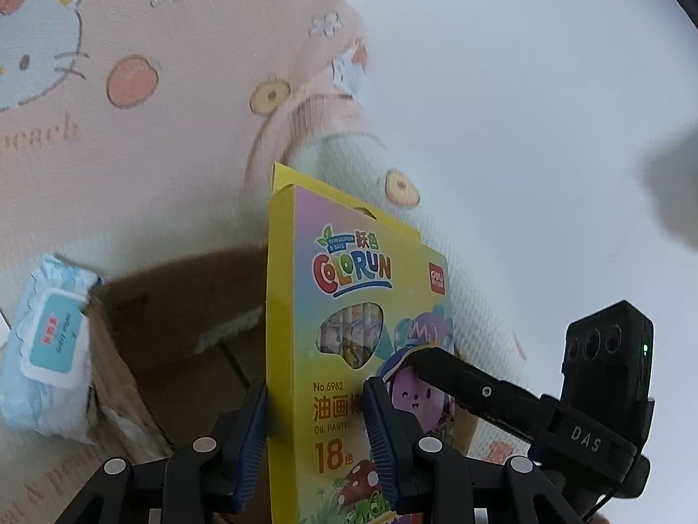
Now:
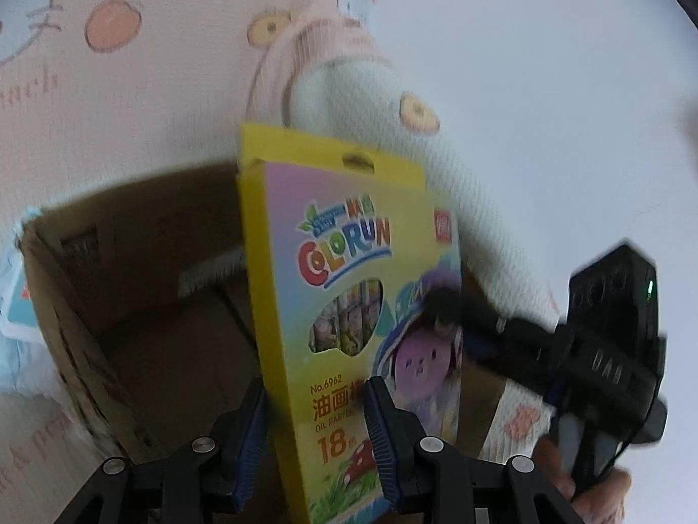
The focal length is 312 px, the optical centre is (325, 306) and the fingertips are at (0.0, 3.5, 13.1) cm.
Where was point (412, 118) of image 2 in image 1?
[396, 193]
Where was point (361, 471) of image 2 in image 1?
[356, 496]
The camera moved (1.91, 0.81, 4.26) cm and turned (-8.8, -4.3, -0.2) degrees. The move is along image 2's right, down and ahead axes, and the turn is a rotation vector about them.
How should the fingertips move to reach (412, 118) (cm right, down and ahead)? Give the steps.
Match in image 1: (396, 193)
Lens distortion: too large to triangulate
Estimated depth ~ 25.3 cm
Right of the camera ~ 8.4 cm
Down from the camera ~ -18.2 cm
From the fingertips = (right, down, depth) - fingertips = (8.4, -18.2, 25.3) - (0.0, 3.5, 13.1) = (8.4, -21.7, 12.2) cm
Between the fingers? no
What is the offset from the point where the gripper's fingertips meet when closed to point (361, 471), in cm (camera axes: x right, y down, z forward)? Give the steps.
Match in image 1: (356, 496)
Lens distortion: too large to triangulate
Estimated depth ~ 13.0 cm
Right of the camera ~ 1.7 cm
Down from the camera ~ 7.6 cm
From the fingertips = (right, down, depth) - fingertips = (1.7, 7.6, 13.0) - (0.0, 3.5, 13.1) = (1.7, 4.1, -0.1) cm
Between the fingers? no
